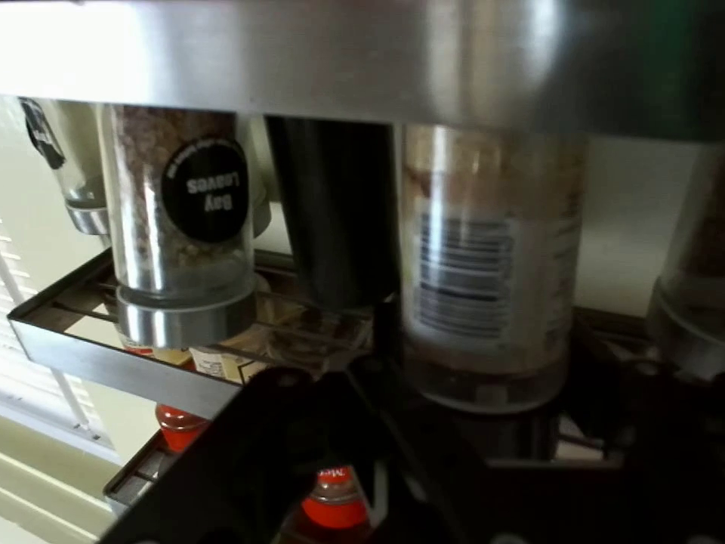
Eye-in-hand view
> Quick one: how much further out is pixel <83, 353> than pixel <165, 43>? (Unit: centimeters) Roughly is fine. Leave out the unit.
10
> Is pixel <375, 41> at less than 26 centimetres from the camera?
yes
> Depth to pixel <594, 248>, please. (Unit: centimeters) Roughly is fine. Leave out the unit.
20
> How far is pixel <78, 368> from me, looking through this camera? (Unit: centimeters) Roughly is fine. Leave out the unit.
24
